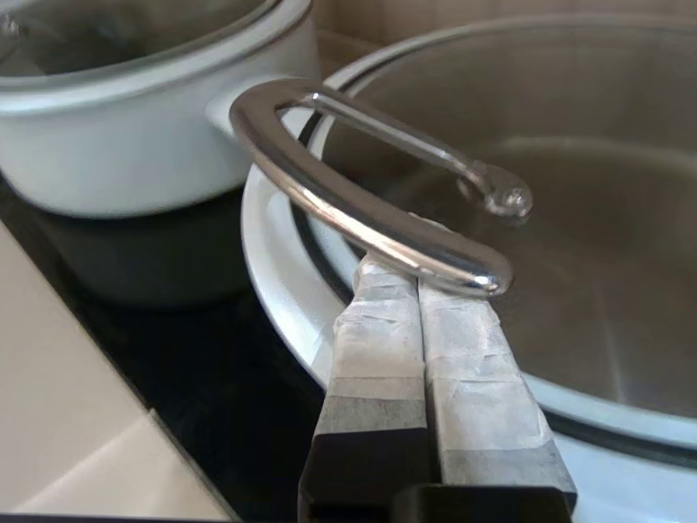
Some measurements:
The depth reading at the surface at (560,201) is 325 mm.
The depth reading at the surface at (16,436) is 297 mm.
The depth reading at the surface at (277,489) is 248 mm.
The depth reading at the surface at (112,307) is 363 mm.
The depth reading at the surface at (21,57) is 435 mm.
